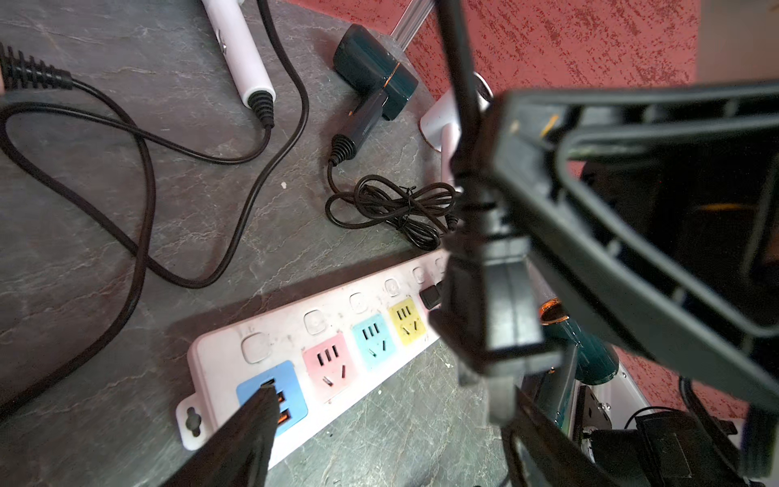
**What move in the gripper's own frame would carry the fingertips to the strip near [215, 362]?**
9.6 centimeters left, then 3.9 centimeters down, then 4.6 centimeters forward

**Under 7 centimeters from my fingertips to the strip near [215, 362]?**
no

